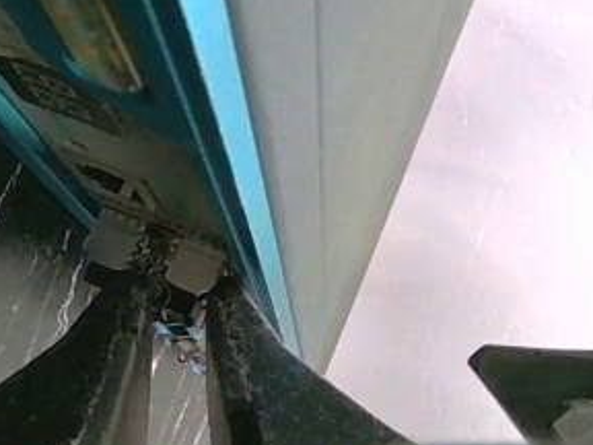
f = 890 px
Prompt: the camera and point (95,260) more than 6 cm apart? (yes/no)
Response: Yes.

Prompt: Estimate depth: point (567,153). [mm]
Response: 754 mm.

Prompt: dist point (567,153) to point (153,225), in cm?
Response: About 65.5 cm.

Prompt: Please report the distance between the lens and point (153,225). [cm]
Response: About 14.8 cm.

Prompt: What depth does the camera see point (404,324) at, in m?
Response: That's 0.785 m.

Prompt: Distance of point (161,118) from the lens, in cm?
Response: Approximately 8.1 cm.

